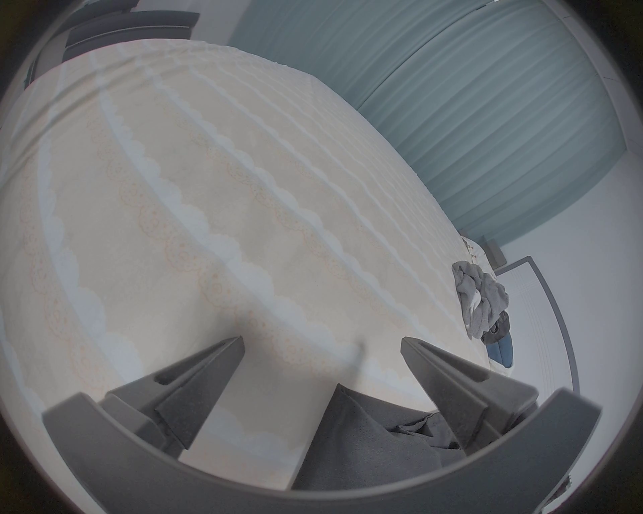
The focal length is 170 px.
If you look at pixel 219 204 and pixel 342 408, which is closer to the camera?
pixel 342 408

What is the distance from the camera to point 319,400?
0.297ft

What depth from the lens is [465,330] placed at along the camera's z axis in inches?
12.37

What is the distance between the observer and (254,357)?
0.272ft

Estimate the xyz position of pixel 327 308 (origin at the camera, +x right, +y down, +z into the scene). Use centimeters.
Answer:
(0.5, 3.8, 12.6)

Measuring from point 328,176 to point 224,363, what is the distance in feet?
0.712

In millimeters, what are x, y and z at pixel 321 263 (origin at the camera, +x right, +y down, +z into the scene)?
(1, 5, 141)

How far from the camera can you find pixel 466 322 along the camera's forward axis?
32.0 cm

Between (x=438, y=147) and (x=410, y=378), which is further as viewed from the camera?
(x=438, y=147)

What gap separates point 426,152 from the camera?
1057 millimetres

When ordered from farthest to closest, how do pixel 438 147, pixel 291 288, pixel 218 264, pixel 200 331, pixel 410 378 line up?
pixel 438 147
pixel 410 378
pixel 291 288
pixel 218 264
pixel 200 331

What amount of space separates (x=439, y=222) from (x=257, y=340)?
78.3 cm

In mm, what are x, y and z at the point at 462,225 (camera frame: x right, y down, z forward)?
(1241, -279, 1248)

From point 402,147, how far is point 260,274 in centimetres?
147.5

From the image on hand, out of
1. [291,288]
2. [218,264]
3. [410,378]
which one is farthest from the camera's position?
[410,378]

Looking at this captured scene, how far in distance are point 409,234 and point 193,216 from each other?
0.321 meters

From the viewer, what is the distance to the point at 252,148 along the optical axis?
0.497ft

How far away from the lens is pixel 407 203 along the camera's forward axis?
39.3cm

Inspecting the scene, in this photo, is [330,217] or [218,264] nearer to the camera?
[218,264]

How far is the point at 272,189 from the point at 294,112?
0.231m

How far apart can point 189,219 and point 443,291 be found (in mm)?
396

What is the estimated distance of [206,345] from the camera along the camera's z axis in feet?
0.234

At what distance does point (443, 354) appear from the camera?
6.4 centimetres
